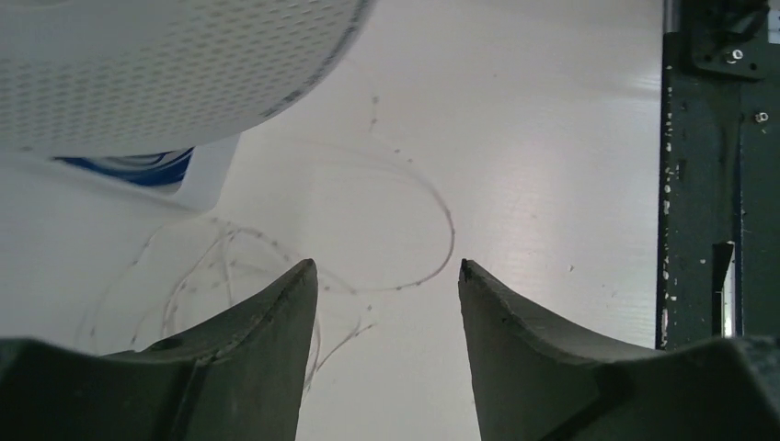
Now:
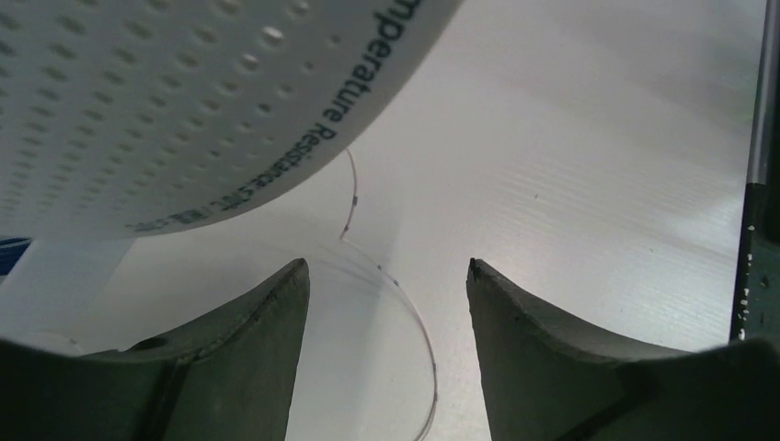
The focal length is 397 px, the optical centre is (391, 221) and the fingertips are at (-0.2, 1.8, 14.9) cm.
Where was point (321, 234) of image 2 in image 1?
[354, 129]
